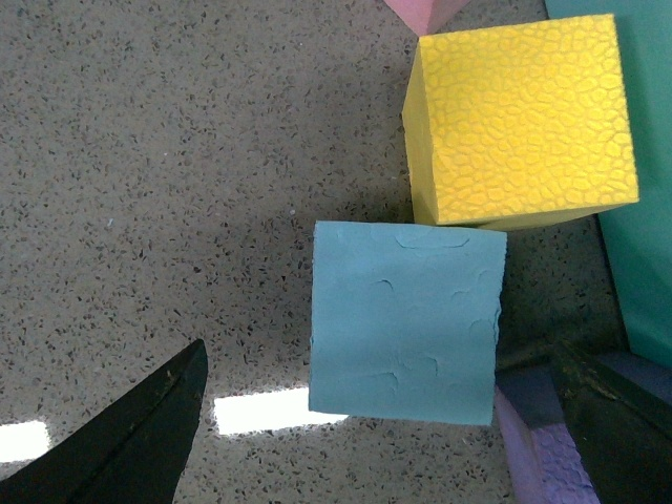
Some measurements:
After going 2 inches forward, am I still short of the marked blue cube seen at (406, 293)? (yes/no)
no

